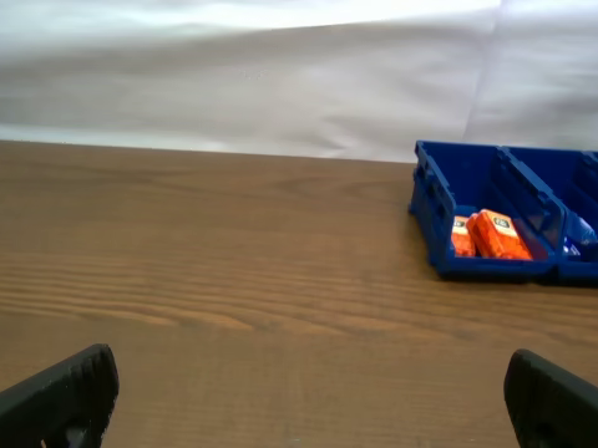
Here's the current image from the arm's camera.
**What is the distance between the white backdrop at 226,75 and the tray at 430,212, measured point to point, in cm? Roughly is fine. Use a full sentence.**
The segment joining the white backdrop at 226,75 and the tray at 430,212 has a length of 33 cm.

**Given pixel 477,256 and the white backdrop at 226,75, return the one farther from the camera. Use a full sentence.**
Seen from the camera, of pixel 477,256 and the white backdrop at 226,75 the further one is the white backdrop at 226,75.

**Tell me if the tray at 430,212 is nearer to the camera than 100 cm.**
Yes.

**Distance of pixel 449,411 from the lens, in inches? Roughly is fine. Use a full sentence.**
Pixel 449,411 sits 10 in from the camera.

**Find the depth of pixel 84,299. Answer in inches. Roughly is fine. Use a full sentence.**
In this image, the depth of pixel 84,299 is roughly 13 in.

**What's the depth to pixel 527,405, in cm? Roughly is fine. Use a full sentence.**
From the lens, pixel 527,405 is about 8 cm away.

